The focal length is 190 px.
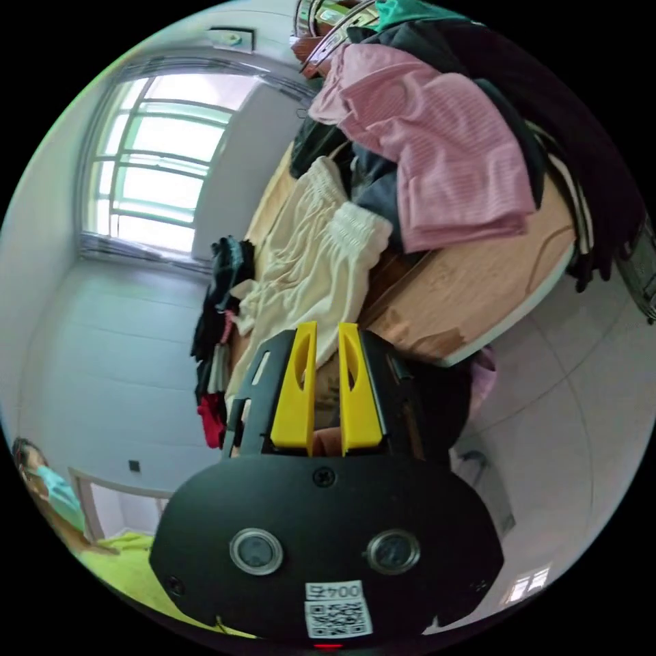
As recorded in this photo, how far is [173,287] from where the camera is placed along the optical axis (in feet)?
7.701

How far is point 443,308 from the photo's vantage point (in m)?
0.259

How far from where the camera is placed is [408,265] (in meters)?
0.256

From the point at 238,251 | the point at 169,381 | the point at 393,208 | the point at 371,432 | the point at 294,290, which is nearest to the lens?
the point at 371,432

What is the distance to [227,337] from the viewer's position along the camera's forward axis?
142.8 centimetres

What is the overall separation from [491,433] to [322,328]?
2.966 ft

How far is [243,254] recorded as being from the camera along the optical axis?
1.097 meters

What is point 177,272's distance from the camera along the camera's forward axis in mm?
2448

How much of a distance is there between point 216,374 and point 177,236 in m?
2.560

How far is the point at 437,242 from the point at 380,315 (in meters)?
0.140

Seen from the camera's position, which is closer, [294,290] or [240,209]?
[294,290]

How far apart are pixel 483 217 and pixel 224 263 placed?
126.6cm

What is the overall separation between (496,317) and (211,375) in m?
1.546

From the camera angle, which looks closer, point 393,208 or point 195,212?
point 393,208

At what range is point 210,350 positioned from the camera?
54.95 inches

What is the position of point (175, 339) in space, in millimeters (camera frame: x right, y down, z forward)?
(-2026, 51, 2039)

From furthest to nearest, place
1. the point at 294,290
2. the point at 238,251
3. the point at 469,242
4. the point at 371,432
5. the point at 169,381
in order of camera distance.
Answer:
the point at 169,381, the point at 238,251, the point at 294,290, the point at 469,242, the point at 371,432

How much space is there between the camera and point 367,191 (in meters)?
0.293

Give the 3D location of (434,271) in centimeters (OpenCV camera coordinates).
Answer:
(14.2, -8.8, 23.5)

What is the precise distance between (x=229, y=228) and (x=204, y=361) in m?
1.978

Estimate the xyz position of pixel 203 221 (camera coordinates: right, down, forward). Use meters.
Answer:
(-1.794, -1.613, 2.083)

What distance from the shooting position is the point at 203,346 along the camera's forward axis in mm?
1381

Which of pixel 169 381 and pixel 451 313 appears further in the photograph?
pixel 169 381
